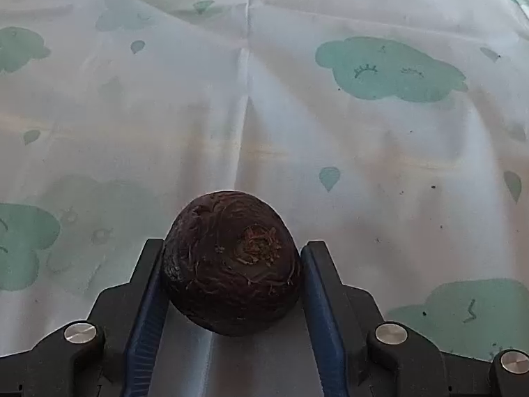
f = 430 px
Please check if the dark wrinkled fruit at (229,255)'s width goes beyond 7.5 centimeters. Return a boolean. Answer: false
